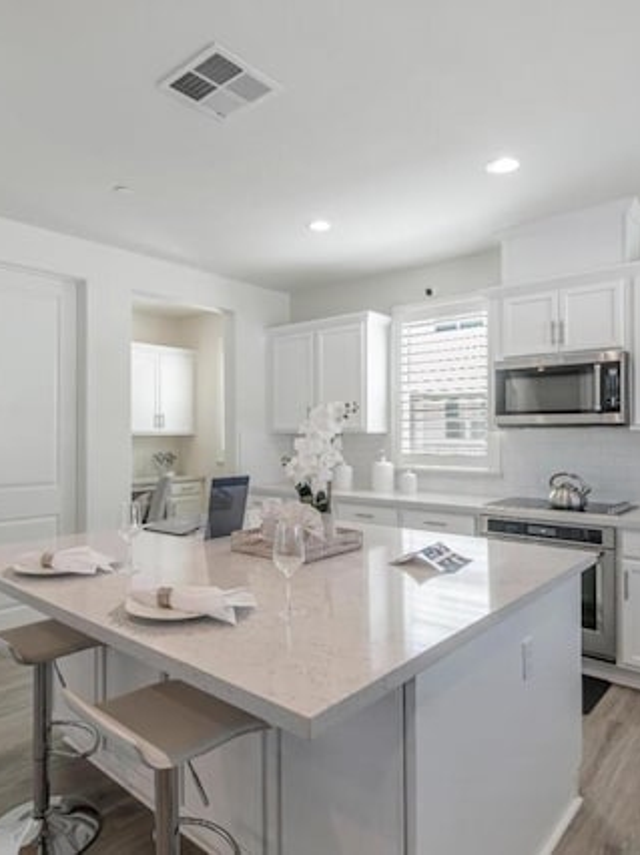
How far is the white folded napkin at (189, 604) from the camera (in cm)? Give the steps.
Endpoints: (125, 600), (255, 606)
Actual size ≈ 32.9 cm
Size in the image = √((255 - 125)² + (606 - 600)²) = 130 px
Focal length ≈ 590 px
Distance from the camera = focal length × actual size / size in the image = 590 × 32.9 / 130 = 149.3 cm
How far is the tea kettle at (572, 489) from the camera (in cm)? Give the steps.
Endpoints: (548, 491), (591, 491)
Actual size ≈ 25.5 cm
Size in the image = 591 - 548 = 43 px
Distance from the camera = focal length × actual size / size in the image = 590 × 25.5 / 43 = 349.9 cm
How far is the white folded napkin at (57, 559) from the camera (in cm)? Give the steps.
Endpoints: (13, 564), (115, 562)
Actual size ≈ 34.4 cm
Size in the image = √((115 - 13)² + (564 - 562)²) = 102 px
Distance from the camera = focal length × actual size / size in the image = 590 × 34.4 / 102 = 199.0 cm
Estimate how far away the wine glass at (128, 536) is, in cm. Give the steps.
Endpoints: (133, 500), (126, 568)
Actual size ≈ 25.5 cm
Size in the image = √((133 - 126)² + (568 - 500)²) = 68 px
Distance from the camera = focal length × actual size / size in the image = 590 × 25.5 / 68 = 221.2 cm
